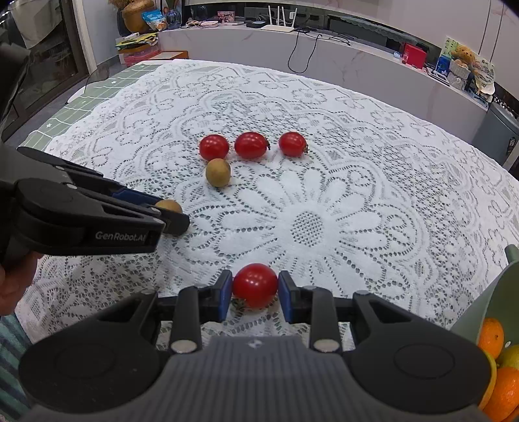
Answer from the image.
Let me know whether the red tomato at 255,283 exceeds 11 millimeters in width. yes
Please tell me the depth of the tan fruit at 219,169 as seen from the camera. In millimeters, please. 222 millimeters.
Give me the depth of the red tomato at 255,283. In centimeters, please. The depth is 14.0 centimeters.
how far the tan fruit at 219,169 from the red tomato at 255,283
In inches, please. Close to 4.8 inches.
